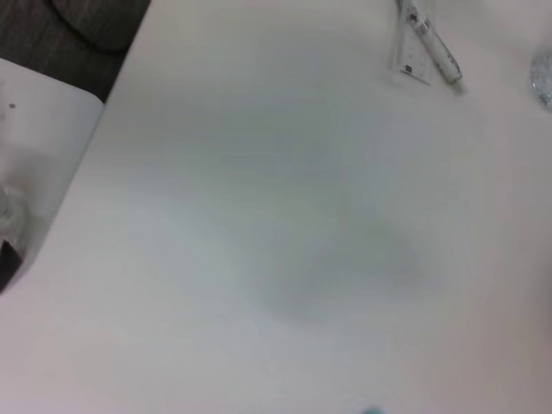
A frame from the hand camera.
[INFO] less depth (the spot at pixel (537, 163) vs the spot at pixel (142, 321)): the spot at pixel (142, 321)
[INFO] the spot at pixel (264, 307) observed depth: 0.31 meters
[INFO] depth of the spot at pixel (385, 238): 0.34 meters
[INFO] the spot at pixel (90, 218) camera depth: 0.29 meters
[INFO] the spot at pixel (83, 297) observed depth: 0.28 meters
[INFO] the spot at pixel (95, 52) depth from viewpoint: 1.07 meters
